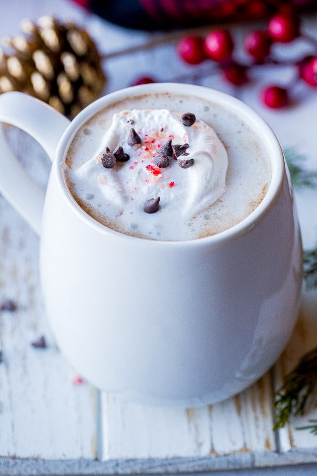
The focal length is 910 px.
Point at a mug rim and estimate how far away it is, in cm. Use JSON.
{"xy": [177, 90], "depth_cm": 35.3}
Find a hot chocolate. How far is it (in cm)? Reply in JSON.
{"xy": [168, 168], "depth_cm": 32.3}
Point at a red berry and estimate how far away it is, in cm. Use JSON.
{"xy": [219, 45], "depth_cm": 50.6}
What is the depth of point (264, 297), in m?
0.32
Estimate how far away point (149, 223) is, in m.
0.31
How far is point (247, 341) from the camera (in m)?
0.33
